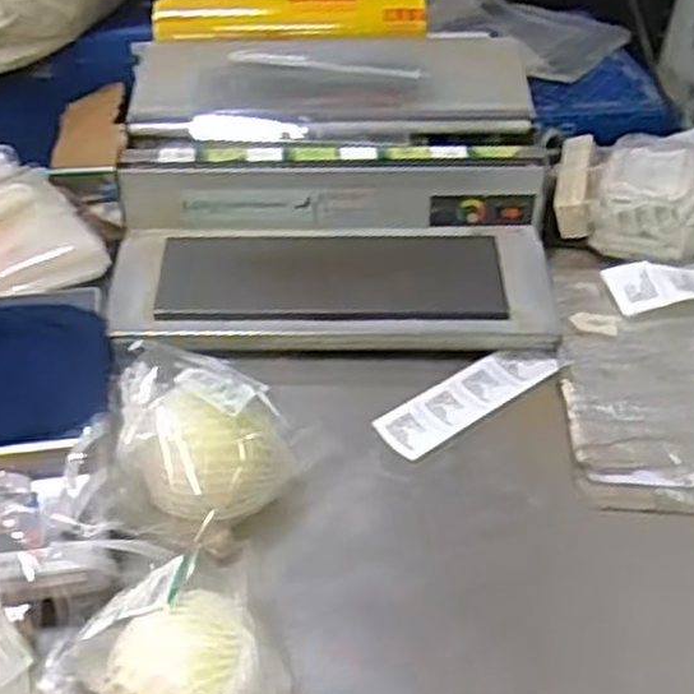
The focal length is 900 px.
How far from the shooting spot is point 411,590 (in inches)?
29.29

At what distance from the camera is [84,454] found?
0.71m

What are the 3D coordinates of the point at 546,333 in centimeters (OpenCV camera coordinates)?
(20.9, -1.4, 95.5)

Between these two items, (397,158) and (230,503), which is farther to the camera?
(397,158)

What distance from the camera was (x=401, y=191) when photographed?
3.411 ft

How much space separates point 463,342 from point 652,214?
28.2cm

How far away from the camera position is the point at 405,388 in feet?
3.02

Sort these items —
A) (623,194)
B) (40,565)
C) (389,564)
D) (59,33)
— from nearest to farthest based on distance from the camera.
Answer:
(40,565) → (389,564) → (623,194) → (59,33)

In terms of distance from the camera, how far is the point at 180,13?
1.20m

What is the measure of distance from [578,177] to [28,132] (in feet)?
2.93

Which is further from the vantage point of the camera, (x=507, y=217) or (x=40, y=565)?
(x=507, y=217)

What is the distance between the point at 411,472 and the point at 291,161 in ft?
1.30

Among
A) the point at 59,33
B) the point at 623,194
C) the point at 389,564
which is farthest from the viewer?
the point at 59,33

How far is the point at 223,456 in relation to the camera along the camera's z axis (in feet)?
2.40

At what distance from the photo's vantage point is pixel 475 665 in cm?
69.4

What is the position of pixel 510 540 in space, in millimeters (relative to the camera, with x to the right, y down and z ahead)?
(142, 168, 782)

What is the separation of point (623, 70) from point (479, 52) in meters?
0.36

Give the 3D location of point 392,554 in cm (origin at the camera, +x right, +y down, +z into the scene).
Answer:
(3.9, 17.8, 77.1)

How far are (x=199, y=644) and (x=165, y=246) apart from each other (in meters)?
0.53

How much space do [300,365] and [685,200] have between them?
49.0cm

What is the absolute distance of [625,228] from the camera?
105.9 cm

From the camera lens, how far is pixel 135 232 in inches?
40.57
